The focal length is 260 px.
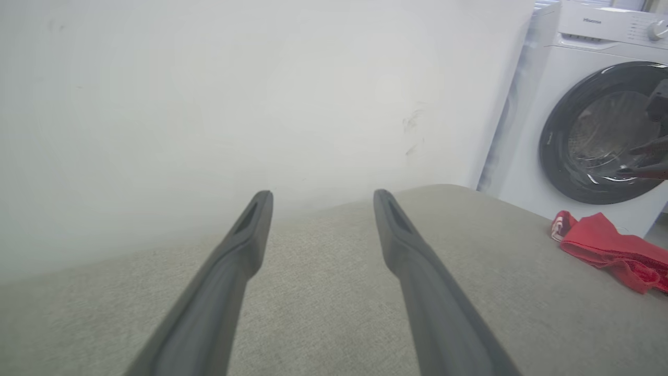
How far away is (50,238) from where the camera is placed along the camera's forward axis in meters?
0.382

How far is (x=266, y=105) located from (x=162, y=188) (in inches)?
9.61

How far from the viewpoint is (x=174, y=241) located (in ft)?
1.605

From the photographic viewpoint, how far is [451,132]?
877mm

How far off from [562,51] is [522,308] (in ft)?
3.079

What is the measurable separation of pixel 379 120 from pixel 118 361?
644 millimetres

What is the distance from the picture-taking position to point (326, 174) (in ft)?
2.108

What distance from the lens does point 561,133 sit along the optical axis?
2.874 feet

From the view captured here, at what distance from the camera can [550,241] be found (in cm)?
38.1

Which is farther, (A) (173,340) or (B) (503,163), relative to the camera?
(B) (503,163)

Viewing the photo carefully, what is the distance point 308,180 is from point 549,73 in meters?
0.873

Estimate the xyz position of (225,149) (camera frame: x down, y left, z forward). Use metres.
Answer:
(-0.056, 0.208, 0.490)

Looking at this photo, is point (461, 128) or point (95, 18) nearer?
point (95, 18)

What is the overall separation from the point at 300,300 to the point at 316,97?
43.4 cm

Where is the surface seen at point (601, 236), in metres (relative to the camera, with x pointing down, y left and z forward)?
(0.082, -0.376, 0.343)

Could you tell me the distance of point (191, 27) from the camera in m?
0.399

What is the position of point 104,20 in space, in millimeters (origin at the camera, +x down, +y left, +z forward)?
(-221, 321, 339)

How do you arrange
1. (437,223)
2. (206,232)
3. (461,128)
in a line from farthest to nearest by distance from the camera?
1. (461,128)
2. (206,232)
3. (437,223)

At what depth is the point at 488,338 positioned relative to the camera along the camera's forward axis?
5.2cm

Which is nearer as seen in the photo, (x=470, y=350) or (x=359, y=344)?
(x=470, y=350)

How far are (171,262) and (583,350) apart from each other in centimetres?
40.7

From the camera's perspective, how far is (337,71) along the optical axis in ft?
1.858

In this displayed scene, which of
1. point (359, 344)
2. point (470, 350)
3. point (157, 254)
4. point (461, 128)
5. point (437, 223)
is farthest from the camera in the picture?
point (461, 128)
